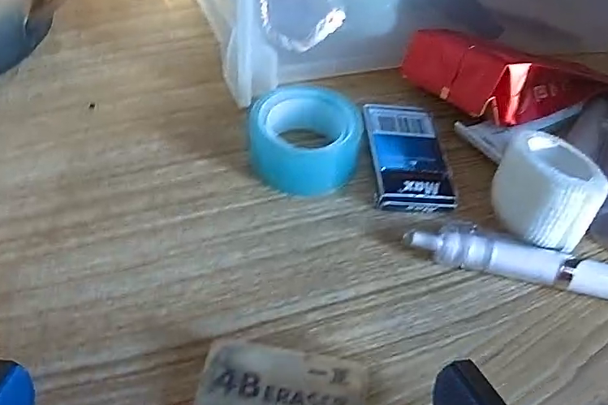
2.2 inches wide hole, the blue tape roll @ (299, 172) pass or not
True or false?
true
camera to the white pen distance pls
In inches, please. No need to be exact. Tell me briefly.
Close to 5 inches.
